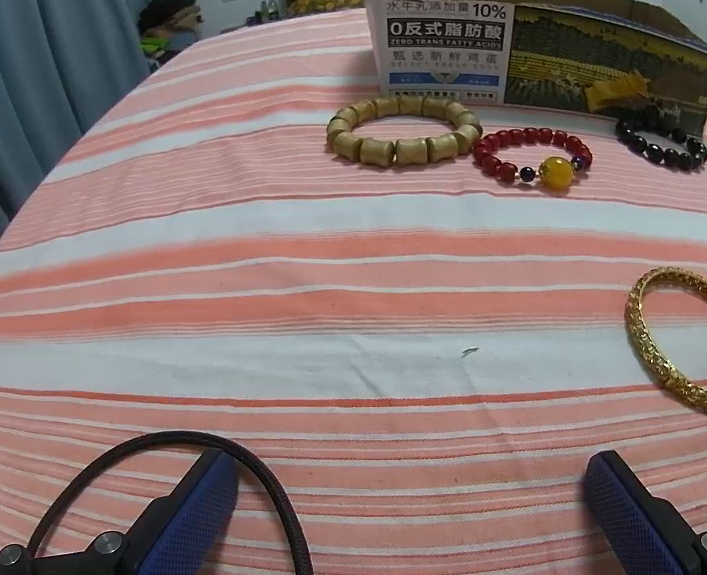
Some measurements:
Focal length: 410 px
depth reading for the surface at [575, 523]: 8.6 cm.
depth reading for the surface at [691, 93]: 21.7 cm.
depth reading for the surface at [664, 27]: 18.6 cm.
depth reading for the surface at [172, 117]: 31.8 cm.
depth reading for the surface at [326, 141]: 23.1 cm.
